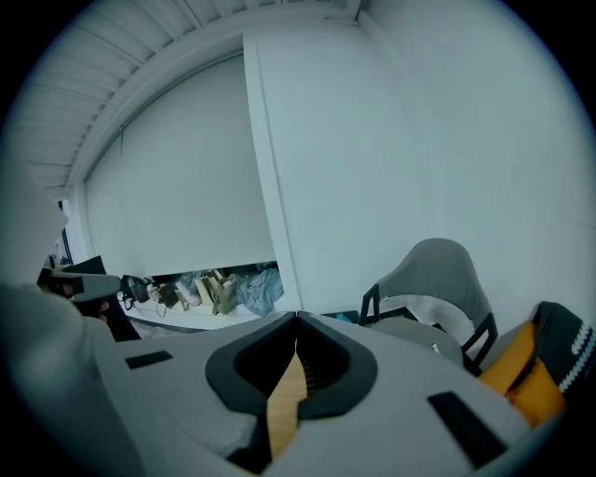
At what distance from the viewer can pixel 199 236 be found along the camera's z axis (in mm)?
1035

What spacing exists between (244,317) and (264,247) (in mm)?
595

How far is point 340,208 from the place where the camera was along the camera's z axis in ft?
2.601

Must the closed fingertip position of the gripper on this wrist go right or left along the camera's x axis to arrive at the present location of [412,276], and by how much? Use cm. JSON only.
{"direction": "right", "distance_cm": 55.8}

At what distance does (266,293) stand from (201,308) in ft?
2.009

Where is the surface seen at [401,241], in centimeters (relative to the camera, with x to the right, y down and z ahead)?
(70.3, 0.1, 83.4)

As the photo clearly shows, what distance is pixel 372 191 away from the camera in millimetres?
758

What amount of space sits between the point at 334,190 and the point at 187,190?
113.3cm

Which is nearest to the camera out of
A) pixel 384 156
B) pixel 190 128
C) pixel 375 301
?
pixel 375 301

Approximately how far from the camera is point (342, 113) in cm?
64.0

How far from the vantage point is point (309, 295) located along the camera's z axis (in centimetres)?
93.7

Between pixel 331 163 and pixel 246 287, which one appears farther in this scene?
pixel 246 287

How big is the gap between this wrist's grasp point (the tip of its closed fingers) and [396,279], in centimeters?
69.5

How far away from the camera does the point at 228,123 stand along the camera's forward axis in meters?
0.826

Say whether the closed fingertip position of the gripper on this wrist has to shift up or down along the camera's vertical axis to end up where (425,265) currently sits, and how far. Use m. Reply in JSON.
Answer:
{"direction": "down", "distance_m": 0.062}

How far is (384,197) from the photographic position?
76.4 cm

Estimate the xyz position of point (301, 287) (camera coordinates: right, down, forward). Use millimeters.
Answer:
(20, 309, 926)

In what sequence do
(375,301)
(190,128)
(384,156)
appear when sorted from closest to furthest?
(375,301) → (384,156) → (190,128)

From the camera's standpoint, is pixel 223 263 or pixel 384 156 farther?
pixel 223 263

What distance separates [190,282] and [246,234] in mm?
621

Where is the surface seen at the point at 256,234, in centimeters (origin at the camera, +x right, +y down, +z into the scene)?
(-31.5, -5.5, 104.0)

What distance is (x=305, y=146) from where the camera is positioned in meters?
0.705

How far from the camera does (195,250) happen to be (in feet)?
3.486

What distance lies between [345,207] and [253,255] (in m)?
0.761

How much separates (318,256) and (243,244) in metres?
0.591

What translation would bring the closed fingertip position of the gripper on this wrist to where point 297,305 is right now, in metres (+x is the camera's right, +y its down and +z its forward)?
(0.002, 0.407, 0.864)

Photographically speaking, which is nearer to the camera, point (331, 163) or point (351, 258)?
point (331, 163)
